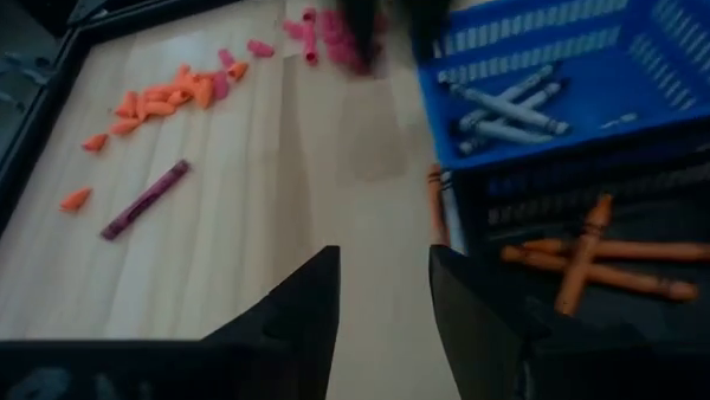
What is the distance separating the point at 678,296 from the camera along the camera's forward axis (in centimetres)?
17.2

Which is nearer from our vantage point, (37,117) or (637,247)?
(637,247)

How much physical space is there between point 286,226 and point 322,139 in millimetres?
73

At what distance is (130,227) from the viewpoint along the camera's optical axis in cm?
28.9

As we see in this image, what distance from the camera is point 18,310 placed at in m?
0.275

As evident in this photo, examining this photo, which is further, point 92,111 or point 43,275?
point 92,111

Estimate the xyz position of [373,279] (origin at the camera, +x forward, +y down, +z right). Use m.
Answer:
(0.221, 0.046, 0.011)

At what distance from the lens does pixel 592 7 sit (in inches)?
9.02

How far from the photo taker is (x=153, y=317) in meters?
0.244

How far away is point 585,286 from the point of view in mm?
188

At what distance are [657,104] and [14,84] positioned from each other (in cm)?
295.7

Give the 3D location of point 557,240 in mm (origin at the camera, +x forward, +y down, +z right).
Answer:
(195, 21, 104)

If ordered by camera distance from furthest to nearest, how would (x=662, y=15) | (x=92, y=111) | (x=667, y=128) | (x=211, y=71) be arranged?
(x=92, y=111), (x=211, y=71), (x=662, y=15), (x=667, y=128)

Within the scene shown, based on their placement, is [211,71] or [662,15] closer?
[662,15]

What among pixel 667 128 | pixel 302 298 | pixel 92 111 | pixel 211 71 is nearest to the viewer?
pixel 302 298

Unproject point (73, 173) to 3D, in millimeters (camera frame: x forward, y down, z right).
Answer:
(338, -24, -249)

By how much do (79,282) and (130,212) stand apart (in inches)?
2.33

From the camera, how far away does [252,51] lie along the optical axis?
358 mm

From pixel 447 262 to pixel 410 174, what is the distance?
0.527ft

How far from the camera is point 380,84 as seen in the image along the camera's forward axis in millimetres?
298

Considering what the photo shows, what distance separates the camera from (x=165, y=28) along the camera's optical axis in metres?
0.426

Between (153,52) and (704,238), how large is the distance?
1.573 ft

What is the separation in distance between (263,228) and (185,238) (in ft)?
0.198
